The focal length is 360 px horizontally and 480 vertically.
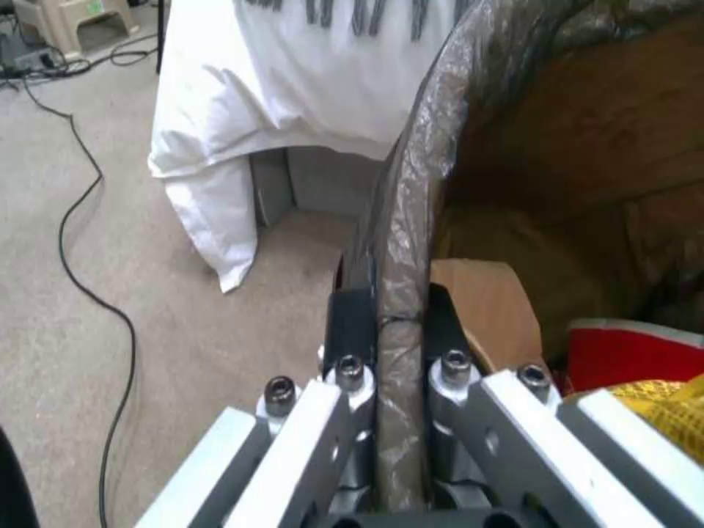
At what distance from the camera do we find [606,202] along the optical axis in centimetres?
22.8

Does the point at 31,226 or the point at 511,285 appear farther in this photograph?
the point at 31,226

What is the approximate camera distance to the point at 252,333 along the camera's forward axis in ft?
2.31

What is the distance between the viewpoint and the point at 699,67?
0.508 ft

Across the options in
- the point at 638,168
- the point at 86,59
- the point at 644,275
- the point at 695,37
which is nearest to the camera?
the point at 695,37

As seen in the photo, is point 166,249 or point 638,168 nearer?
point 638,168

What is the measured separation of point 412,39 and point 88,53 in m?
1.62

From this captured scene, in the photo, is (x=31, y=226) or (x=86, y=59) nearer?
(x=31, y=226)

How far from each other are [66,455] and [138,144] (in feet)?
2.50

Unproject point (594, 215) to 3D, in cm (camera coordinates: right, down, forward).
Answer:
(16.4, -2.5, 23.7)

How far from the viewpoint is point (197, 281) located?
2.564 feet

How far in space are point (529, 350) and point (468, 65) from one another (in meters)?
0.13

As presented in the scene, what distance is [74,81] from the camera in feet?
4.48

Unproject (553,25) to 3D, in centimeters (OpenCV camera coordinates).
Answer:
(7.9, -7.0, 13.7)

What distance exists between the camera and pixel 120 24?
5.394 ft

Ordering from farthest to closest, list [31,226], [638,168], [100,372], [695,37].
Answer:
[31,226] → [100,372] → [638,168] → [695,37]

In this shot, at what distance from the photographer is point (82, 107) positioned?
4.082 ft

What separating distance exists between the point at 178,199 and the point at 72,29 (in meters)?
1.28

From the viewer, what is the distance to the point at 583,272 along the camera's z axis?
0.27 metres

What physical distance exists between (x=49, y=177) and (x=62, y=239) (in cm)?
25.5

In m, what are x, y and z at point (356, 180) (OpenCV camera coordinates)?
(0.015, -0.143, 0.801)

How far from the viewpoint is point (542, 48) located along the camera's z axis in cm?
14.1

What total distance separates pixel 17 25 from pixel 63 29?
319 millimetres
